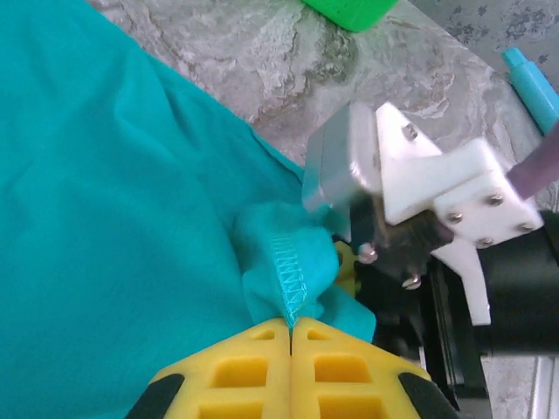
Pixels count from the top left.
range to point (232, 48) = 319 mm
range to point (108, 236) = 217 mm
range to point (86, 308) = 199 mm
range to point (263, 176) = 275 mm
